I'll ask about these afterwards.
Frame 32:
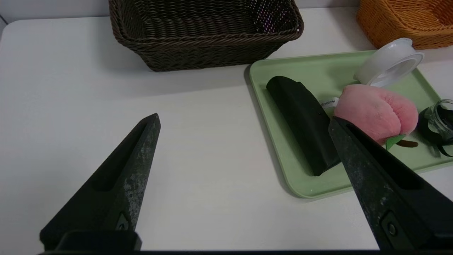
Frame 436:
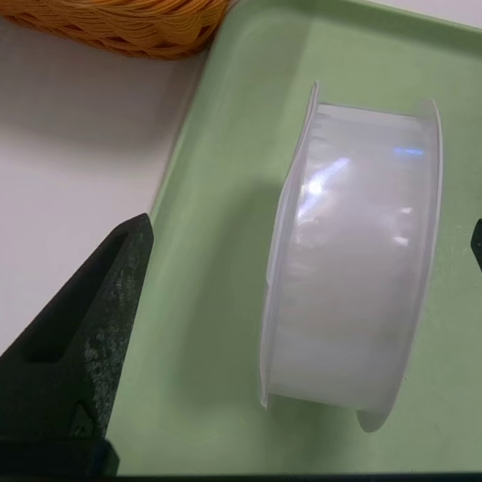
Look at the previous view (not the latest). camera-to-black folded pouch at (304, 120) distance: 0.359 meters
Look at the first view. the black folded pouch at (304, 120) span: 0.167 meters
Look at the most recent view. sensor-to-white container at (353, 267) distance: 0.098 meters
